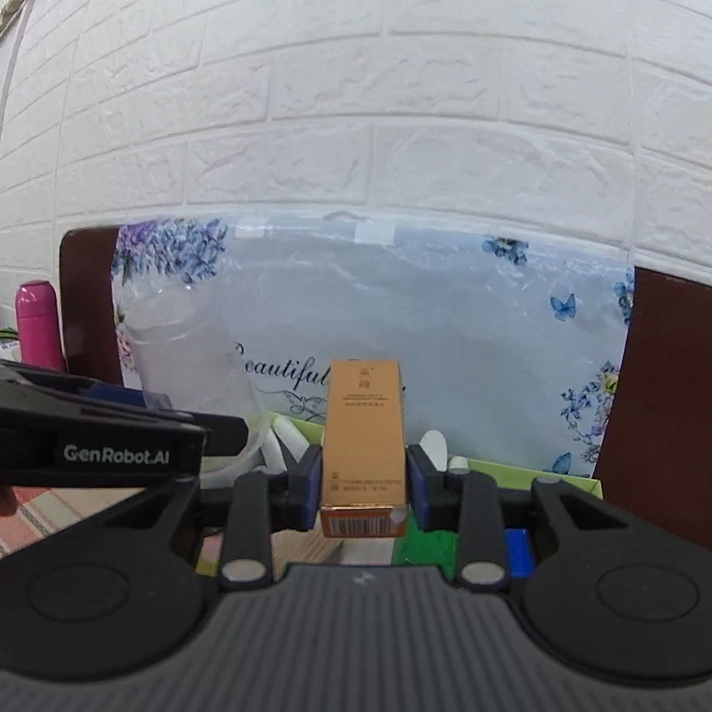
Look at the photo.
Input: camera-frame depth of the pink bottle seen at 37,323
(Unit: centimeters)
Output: 39.1 centimeters or so.
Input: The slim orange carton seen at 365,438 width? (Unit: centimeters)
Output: Close to 2.7 centimeters.
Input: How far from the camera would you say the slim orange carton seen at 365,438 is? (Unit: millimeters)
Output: The camera is 135 millimeters from the slim orange carton seen at 365,438.
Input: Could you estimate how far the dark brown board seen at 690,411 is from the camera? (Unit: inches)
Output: 8.9 inches or so.
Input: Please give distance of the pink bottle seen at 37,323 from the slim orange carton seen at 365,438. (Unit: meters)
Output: approx 0.487 meters
